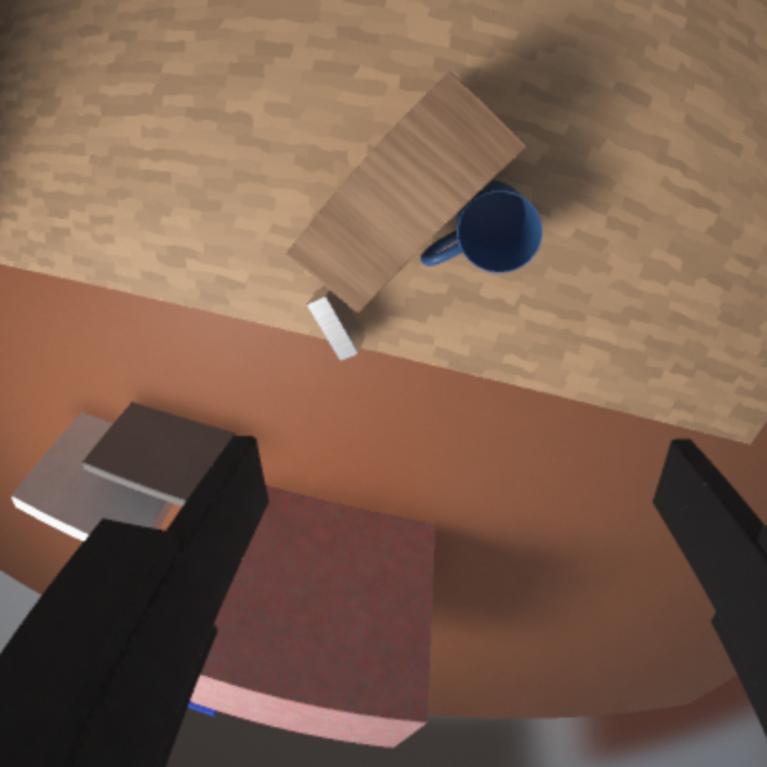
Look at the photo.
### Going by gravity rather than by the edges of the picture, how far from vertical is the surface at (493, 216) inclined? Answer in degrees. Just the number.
90

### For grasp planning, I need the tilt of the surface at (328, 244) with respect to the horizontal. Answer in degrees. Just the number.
0

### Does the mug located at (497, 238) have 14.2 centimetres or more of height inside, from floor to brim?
No

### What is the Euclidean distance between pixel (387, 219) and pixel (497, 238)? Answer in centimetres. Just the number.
15.0

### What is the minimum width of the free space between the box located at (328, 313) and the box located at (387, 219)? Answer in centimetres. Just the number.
4.2

